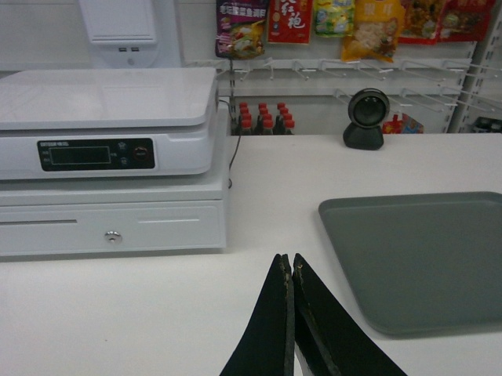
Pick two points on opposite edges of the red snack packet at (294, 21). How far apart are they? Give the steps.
Physical size ≈ 13.7 cm
Endpoints: (268, 21), (311, 21)
Size in the image = 311 - 268 = 43 px
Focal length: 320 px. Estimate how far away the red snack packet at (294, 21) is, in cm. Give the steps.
Depth = focal length * physical size / size in the image = 320 * 13.7 / 43 = 102.0 cm
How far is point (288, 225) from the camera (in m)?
0.496
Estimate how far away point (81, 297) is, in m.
0.377
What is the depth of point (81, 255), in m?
0.434
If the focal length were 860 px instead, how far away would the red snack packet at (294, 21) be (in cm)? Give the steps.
Depth = focal length * physical size / size in the image = 860 * 13.7 / 43 = 274.0 cm
